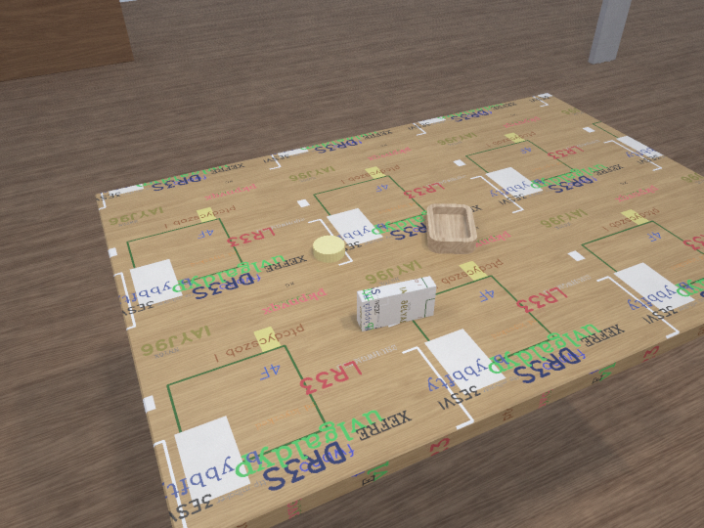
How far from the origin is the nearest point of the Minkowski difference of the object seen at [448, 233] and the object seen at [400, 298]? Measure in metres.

around 0.108 metres

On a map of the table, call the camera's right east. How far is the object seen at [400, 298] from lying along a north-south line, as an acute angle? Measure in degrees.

around 74°

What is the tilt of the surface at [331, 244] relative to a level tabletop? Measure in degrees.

around 0°

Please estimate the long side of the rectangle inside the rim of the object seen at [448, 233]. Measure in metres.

around 0.077 metres

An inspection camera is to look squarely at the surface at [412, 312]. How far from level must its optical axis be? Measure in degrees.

around 0°

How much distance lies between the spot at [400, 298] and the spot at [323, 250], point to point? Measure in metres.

around 0.160 metres

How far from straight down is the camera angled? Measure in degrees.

around 51°

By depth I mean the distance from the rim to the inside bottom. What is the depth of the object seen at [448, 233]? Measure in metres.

around 0.013 metres

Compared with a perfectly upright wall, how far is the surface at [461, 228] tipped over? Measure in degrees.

around 89°

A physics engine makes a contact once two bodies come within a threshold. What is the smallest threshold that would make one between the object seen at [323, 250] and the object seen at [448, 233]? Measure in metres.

around 0.117 metres

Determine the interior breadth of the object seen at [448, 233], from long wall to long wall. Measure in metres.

around 0.049 metres

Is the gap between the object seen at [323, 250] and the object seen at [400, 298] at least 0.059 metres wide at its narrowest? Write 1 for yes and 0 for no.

1

